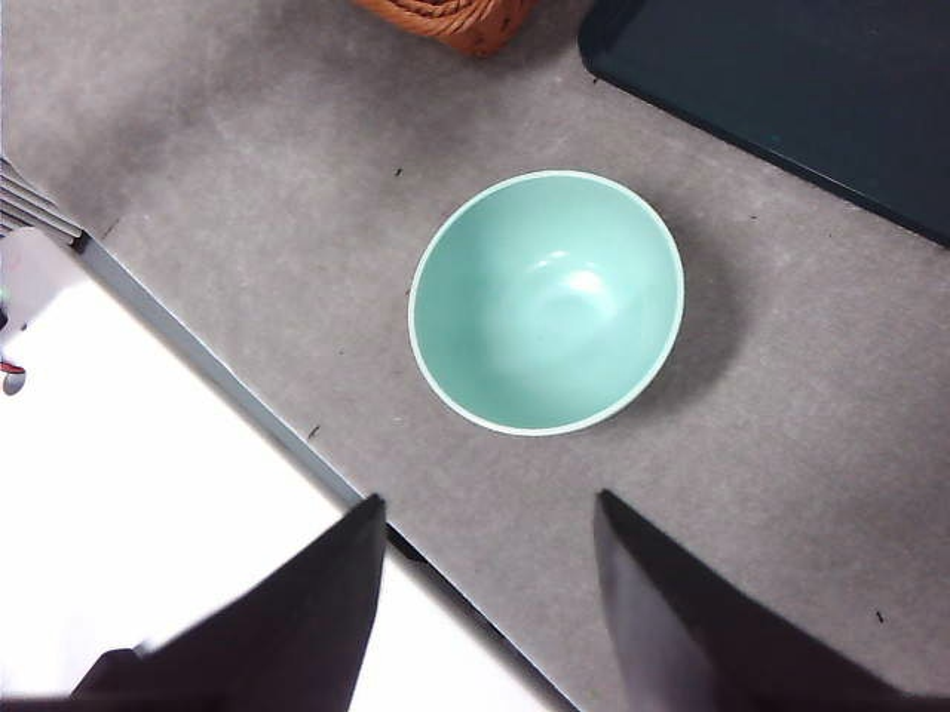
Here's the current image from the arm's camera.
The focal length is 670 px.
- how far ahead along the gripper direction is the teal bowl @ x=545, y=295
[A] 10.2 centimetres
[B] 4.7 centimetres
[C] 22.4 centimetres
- C
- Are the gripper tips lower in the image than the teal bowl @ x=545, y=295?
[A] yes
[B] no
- A
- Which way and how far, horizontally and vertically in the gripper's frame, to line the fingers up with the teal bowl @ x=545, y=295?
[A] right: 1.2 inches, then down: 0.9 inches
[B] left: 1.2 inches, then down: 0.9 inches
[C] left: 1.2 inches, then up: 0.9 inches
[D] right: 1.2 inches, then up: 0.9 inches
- A
